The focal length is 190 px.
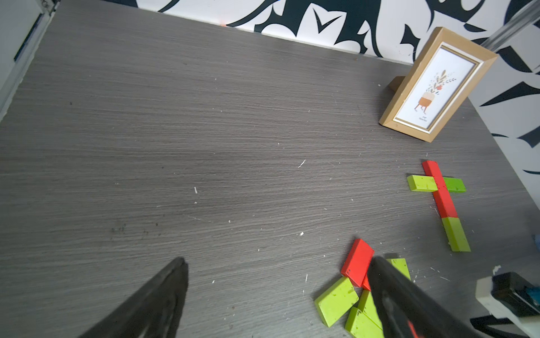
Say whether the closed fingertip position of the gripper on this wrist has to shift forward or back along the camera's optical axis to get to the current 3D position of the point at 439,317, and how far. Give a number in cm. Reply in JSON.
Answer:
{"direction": "back", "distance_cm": 3.5}

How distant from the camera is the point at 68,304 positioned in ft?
0.665

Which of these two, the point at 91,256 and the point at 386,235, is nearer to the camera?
the point at 91,256

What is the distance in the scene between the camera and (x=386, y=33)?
571 mm

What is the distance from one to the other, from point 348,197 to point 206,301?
271 millimetres

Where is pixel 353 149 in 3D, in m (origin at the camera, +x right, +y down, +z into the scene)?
(0.168, -0.025, 0.404)

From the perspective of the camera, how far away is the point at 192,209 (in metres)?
0.273

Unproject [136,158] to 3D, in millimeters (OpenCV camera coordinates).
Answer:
(-207, -6, 281)

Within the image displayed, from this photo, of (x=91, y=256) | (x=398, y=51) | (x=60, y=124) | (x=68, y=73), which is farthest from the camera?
(x=398, y=51)

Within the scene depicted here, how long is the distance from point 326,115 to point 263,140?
0.548 ft

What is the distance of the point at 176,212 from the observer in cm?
26.6

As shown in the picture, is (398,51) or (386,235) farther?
(398,51)

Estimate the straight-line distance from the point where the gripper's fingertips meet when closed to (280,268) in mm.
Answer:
201

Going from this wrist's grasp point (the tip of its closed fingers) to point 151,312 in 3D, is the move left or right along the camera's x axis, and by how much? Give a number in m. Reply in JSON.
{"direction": "left", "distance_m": 0.047}

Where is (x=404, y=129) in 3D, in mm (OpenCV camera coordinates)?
(312, -75, 455)

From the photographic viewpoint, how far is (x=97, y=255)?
22.5 cm

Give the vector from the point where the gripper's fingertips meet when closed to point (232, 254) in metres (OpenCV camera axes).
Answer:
(-0.060, 0.070, 0.168)

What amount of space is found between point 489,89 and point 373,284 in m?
0.923

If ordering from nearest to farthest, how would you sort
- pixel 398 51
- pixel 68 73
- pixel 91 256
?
pixel 91 256 → pixel 68 73 → pixel 398 51

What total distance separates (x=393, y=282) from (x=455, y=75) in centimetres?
51.5

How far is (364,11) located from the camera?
0.512 metres

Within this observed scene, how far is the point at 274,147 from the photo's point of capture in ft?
1.162

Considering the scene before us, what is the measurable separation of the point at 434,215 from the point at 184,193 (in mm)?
483

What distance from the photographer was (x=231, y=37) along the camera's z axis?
0.451m

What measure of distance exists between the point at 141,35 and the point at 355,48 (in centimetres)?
57.4

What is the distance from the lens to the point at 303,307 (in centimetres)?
26.0

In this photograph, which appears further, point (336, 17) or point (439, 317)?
point (336, 17)
